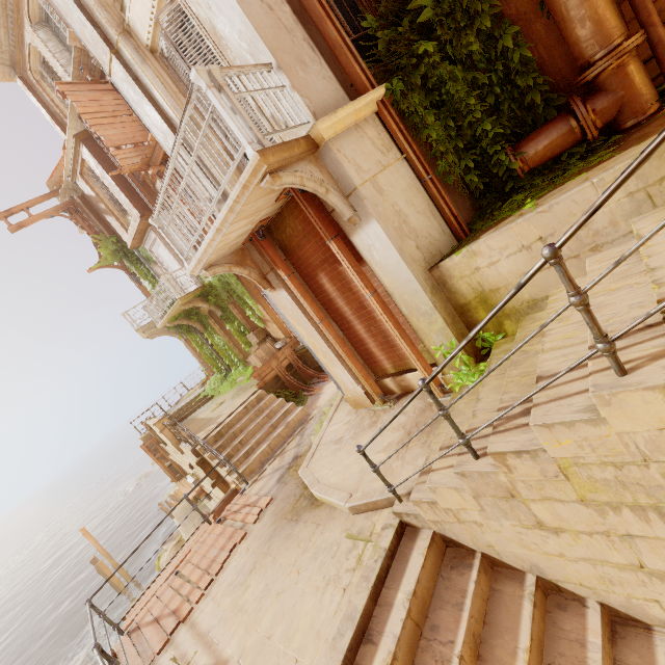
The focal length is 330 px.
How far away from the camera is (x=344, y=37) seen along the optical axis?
4.57 metres

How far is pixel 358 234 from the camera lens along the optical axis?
5.01 m

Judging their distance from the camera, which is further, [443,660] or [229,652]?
[229,652]

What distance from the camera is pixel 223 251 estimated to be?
6.15 m

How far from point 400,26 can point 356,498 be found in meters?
7.19

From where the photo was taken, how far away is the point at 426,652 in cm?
334

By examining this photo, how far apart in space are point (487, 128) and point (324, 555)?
653 cm

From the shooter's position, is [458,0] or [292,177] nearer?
[292,177]

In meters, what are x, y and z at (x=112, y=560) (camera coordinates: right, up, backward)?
(-15.60, -16.19, -23.61)

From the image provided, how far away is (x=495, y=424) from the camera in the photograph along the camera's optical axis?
3164 mm

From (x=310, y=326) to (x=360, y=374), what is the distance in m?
1.44

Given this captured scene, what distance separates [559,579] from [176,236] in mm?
7426

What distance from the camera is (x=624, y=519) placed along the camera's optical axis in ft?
8.47

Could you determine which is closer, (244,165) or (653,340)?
(653,340)

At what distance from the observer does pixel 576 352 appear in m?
2.91

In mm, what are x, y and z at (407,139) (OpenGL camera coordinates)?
(1097, 2808, -4844)

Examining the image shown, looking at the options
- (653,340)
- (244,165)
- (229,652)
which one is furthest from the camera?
(244,165)

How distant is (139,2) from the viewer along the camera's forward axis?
5.43 metres

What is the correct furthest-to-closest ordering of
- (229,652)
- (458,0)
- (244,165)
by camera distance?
(244,165) → (458,0) → (229,652)

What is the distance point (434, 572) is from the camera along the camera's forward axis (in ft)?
12.8

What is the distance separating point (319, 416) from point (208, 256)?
5.45m

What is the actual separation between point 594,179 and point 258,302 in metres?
11.9

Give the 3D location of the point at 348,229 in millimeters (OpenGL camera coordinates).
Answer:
(245, 1574, -5062)
